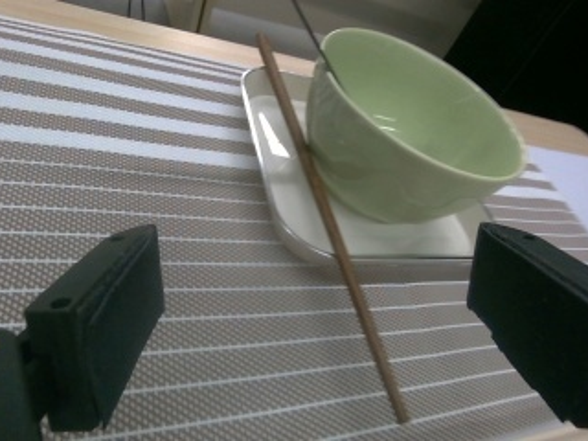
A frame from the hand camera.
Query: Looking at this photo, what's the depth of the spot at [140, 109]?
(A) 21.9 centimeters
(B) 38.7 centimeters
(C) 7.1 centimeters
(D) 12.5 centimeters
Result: A
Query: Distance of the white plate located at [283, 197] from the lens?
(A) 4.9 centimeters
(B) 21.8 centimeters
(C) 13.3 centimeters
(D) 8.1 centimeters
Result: B
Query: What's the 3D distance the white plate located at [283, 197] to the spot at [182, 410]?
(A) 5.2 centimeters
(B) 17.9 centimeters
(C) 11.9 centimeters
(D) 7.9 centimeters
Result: C
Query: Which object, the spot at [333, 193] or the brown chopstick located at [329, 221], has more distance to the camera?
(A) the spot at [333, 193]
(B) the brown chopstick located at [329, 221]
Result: A
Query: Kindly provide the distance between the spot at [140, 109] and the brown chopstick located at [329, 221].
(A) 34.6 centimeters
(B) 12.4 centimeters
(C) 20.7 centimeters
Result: B
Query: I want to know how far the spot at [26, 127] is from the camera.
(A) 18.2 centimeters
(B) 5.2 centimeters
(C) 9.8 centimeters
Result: A
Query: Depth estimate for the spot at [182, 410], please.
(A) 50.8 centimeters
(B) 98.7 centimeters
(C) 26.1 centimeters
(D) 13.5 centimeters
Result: D
